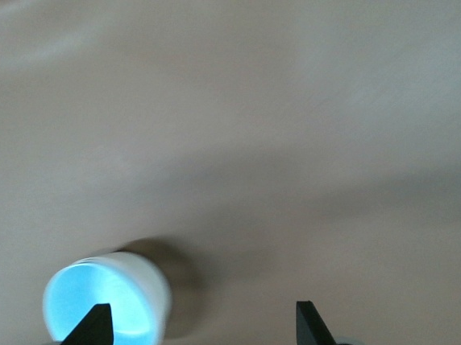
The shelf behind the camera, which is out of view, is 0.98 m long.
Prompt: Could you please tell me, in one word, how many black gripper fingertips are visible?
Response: Two

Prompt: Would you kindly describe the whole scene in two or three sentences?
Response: A white, cup-like object with a light blue interior is at the lower left, on a mostly bare greyish-brown surface. Dark gripper tips show along the bottom edge. The picture is a little blurry, with soft shadows and faint highlights on the surface.

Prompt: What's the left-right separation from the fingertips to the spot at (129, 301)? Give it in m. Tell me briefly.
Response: For the spot at (129, 301): 0.091 meters left.

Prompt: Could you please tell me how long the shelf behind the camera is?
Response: The shelf behind the camera is 0.98 m long.

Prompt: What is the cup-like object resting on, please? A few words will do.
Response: A plain greyish-brown surface

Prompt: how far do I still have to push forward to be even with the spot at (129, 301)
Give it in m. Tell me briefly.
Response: Roughly 0.165 meters ahead of the tips.

